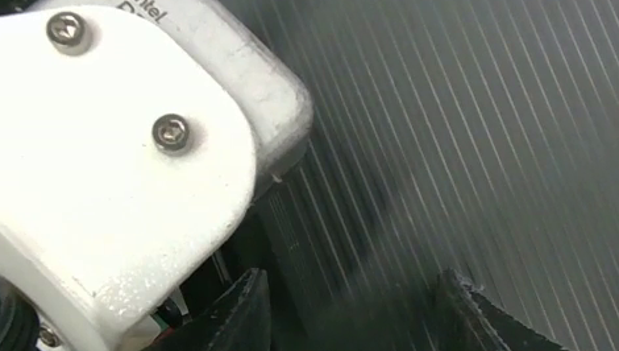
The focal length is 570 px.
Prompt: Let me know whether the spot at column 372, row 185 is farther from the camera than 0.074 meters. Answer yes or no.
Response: Yes.

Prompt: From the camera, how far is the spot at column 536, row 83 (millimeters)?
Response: Approximately 158 millimeters.

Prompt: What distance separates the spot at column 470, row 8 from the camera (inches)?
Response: Approximately 6.3 inches.

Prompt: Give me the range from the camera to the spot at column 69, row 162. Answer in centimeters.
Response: Approximately 8.1 centimeters.

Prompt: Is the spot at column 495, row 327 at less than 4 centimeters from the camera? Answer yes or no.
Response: No.

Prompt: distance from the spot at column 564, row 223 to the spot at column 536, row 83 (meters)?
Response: Approximately 0.041 meters.

